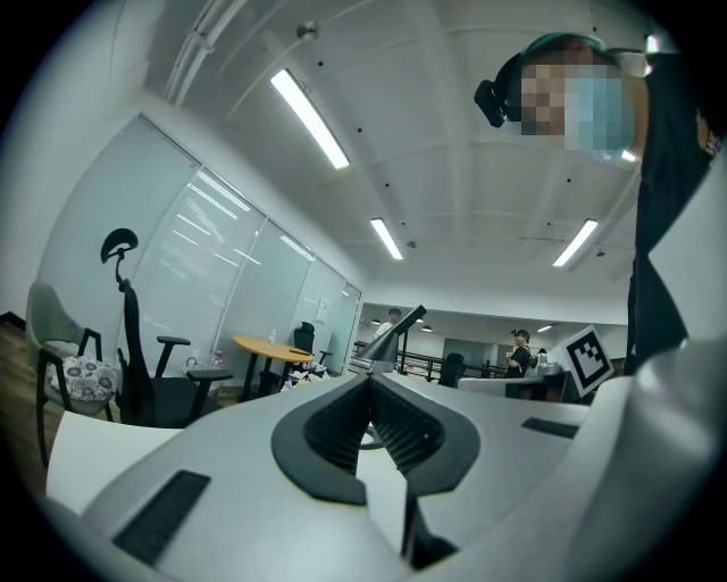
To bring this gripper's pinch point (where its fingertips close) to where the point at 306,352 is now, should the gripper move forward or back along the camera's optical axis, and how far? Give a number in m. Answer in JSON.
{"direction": "forward", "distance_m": 2.020}

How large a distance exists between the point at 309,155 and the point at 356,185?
931 mm

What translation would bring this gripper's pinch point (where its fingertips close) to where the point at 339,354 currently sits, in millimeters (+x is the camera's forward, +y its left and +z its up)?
(3675, 593, -1461)

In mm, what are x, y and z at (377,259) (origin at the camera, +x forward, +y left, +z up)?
(4922, -390, 852)

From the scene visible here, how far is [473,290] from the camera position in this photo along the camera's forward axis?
356.5 centimetres

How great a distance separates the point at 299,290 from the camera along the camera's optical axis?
2746 millimetres

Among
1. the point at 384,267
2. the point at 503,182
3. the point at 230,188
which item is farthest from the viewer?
the point at 384,267

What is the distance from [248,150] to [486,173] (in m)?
3.469

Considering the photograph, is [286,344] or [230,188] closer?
[230,188]

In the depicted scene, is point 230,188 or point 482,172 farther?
point 482,172

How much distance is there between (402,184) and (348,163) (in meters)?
1.405

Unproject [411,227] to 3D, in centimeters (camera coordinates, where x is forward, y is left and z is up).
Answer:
(364.8, -106.8, 137.4)

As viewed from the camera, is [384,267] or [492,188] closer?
[492,188]

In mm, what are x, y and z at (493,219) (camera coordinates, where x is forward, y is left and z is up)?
(2737, -2523, 1348)

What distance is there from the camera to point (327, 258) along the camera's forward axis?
3.309m

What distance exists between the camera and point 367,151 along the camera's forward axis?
2222 millimetres

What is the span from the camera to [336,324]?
367.6cm

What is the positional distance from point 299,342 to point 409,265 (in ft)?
10.853

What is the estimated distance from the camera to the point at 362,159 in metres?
2.223

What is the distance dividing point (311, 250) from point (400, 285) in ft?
7.895

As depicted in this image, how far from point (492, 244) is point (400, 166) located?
2.735 metres

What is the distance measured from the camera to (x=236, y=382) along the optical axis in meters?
1.775

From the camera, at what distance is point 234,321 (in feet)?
5.992

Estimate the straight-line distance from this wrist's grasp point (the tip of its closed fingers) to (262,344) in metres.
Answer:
2.087

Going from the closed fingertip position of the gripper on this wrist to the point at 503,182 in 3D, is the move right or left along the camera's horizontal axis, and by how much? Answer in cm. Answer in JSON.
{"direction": "right", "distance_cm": 219.8}

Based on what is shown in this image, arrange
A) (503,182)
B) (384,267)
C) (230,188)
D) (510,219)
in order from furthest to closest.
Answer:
1. (384,267)
2. (510,219)
3. (503,182)
4. (230,188)

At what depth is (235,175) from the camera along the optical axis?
5.339 feet
